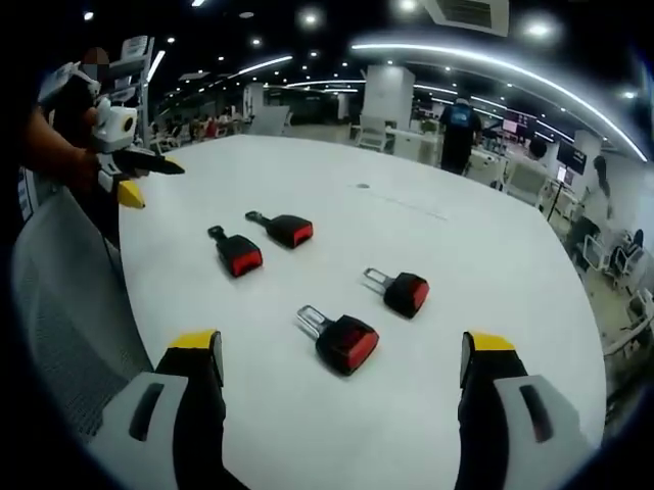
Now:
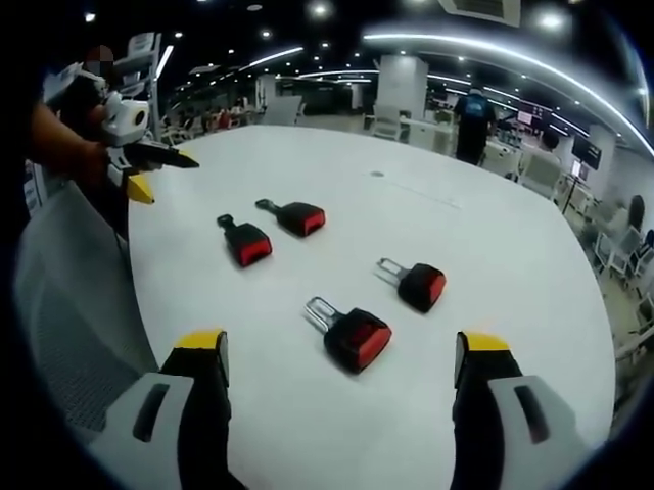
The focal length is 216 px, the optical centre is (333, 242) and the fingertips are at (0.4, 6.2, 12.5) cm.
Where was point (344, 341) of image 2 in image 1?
[335, 346]
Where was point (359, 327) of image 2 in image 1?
[348, 332]
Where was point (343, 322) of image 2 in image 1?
[333, 328]
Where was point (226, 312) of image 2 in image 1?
[219, 320]
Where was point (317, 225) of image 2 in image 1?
[305, 236]
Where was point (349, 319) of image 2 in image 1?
[339, 325]
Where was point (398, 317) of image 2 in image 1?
[384, 323]
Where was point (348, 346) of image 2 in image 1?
[338, 350]
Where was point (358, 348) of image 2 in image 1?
[348, 351]
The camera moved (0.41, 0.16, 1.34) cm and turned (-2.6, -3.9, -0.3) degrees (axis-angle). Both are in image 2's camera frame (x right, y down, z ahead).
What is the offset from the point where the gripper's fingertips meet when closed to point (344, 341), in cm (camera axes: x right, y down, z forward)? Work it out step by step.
Same point in image 1: (335, 346)
Lens distortion: small
Corrected for the turn = (335, 346) rotated by (2.6, 3.9, 0.3) degrees = (349, 334)
Disparity in y = 334 − 341 = -7 px, too small to triangulate
Estimated depth ≈ 17.3 cm
Right of the camera ≈ 1.0 cm
Down from the camera ≈ 8.6 cm
From the fingertips = (right, down, depth) − fingertips = (1.0, 8.6, 17.3) − (0.4, 6.2, 12.5) = (0.6, 2.4, 4.8) cm
Between the fingers? no
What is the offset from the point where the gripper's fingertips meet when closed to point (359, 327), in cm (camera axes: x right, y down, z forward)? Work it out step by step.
Same point in image 1: (348, 332)
Lens distortion: small
Corrected for the turn = (348, 332) rotated by (2.6, 3.9, 0.3) degrees = (362, 321)
Disparity in y = 321 − 327 = -6 px, too small to triangulate
Estimated depth ≈ 18.3 cm
Right of the camera ≈ 2.3 cm
Down from the camera ≈ 7.6 cm
From the fingertips = (right, down, depth) − fingertips = (2.3, 7.6, 18.3) − (0.4, 6.2, 12.5) = (1.9, 1.4, 5.8) cm
Between the fingers? no
